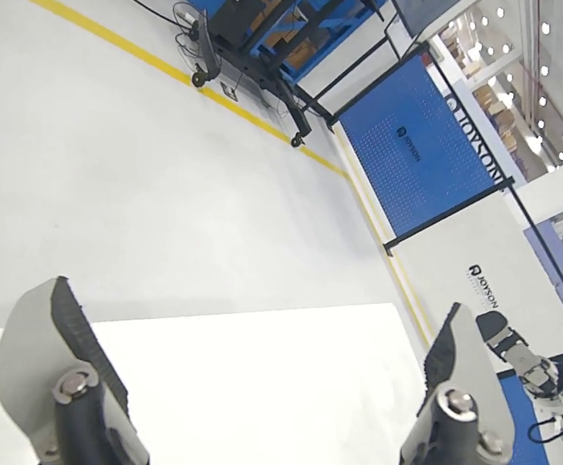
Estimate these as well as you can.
**Distance to the blue panel located at (416,150) exceeds distance to the table located at (236,366) by how much in cm?**
Around 305.3 centimetres

**Distance to the spot at pixel (1,57) exceeds distance to the spot at pixel (495,448) by how much in cm?**
Around 104.2 centimetres

**Distance to the spot at pixel (210,209) exceeds distance to the spot at pixel (395,459) by how much in cm?**
Around 100.5 centimetres

**Distance to the spot at pixel (251,105) exceeds distance to the spot at pixel (83,296) by how much in cm?**
Around 163.2 centimetres

